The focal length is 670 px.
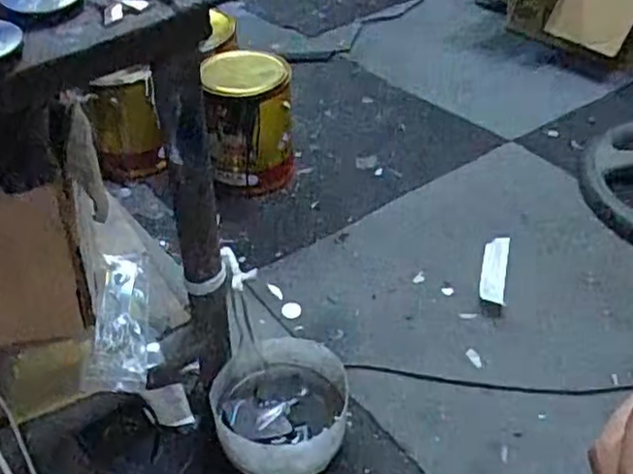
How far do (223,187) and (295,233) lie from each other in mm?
146

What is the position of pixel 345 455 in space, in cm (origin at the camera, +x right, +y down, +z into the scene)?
(3.2, 25.6, 80.4)

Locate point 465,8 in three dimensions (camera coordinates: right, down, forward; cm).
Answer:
(35.2, -54.7, 162.9)

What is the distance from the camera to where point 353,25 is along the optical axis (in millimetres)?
1600

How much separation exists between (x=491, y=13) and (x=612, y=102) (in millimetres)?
390

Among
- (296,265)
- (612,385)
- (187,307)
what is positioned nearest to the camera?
(187,307)

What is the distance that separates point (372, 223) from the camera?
3.608ft

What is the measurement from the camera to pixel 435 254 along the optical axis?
1.05 meters

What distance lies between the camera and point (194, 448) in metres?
0.80

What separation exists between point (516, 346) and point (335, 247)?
0.30 m

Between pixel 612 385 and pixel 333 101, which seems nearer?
pixel 612 385

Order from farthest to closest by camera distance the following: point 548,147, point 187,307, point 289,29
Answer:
1. point 289,29
2. point 548,147
3. point 187,307

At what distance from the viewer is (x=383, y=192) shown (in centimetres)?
121.1

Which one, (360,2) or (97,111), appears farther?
(360,2)

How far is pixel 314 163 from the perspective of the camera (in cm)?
122.1

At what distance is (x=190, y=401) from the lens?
0.84m

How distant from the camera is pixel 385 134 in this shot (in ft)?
4.33

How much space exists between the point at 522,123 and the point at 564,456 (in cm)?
102.8

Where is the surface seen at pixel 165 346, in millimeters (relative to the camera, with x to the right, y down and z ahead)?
(-170, 124, 742)

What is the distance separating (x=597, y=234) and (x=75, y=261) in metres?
0.80

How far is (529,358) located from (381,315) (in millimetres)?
199

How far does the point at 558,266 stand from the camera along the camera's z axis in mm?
1052

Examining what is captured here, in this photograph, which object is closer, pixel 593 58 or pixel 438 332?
pixel 438 332
